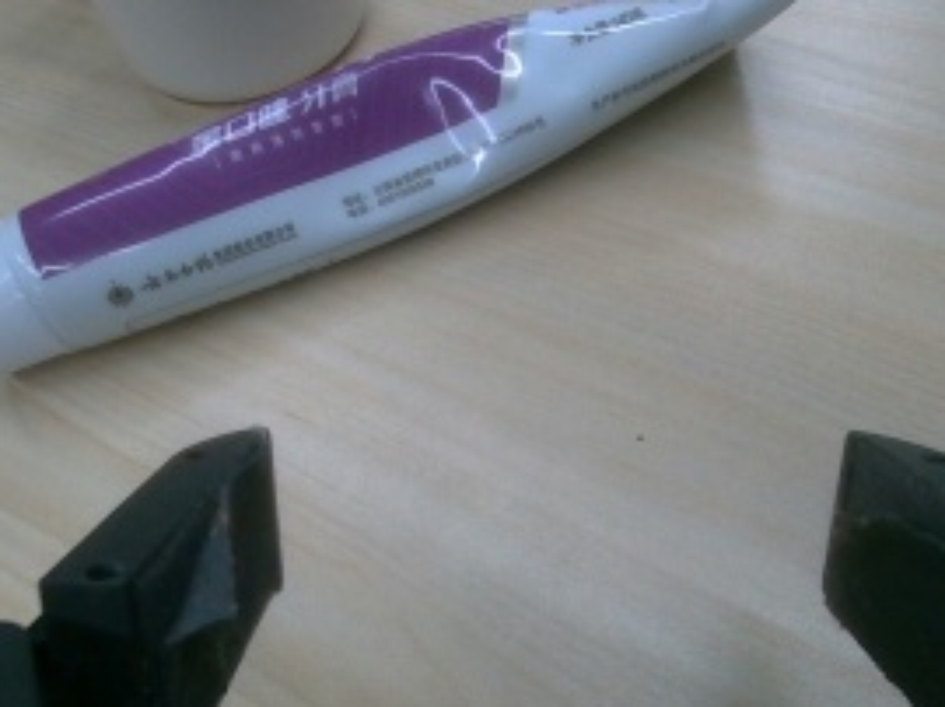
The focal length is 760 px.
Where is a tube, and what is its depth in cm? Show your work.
Location: (383, 145)
Edge pixels: (323, 79), (387, 238)
Span in pixels = √((387 − 323)² + (238 − 79)²) = 171 px
Physical span ≈ 3.4 cm
Distance from the camera = focal length × physical span / span in pixels = 760 × 3.4 / 171 = 15.1 cm
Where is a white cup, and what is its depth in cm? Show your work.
Location: (218, 50)
Edge pixels: (124, 50), (341, 50)
Span in pixels = 341 − 124 = 217 px
Physical span ≈ 5.5 cm
Distance from the camera = focal length × physical span / span in pixels = 760 × 5.5 / 217 = 19.3 cm
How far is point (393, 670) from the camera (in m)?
0.124
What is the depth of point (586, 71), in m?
0.158
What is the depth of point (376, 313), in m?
0.163
